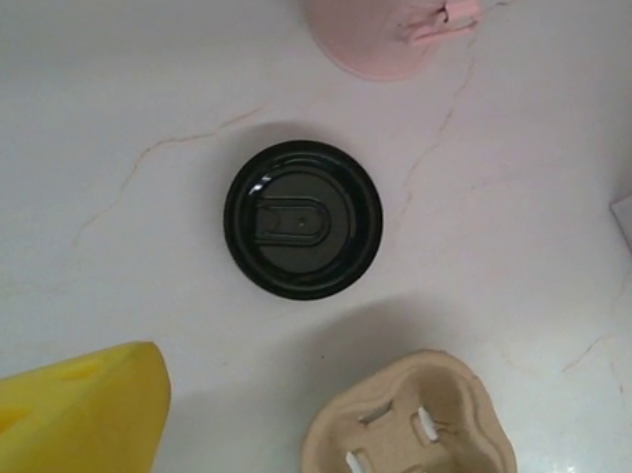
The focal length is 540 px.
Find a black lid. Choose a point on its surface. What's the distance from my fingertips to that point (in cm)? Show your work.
Where the fingertips would meet: pixel (406, 369), depth ≈ 9.4 cm
Black lid: pixel (302, 208), depth ≈ 31.7 cm
Ahead = object depth − fingertip depth = 31.7 − 9.4 = 22.3 cm
Right of the fingertips ≈ -5.6 cm
Down from the fingertips ≈ -1.1 cm
Distance = √(ahead² + right² + down²) = √(22.3² + (-5.6)² + (-1.1)²) = 23.0 cm
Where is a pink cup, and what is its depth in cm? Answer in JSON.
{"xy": [378, 24], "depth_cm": 28.8}
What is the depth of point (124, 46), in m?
0.321
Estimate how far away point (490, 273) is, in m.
0.349
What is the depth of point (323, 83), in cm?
34.7
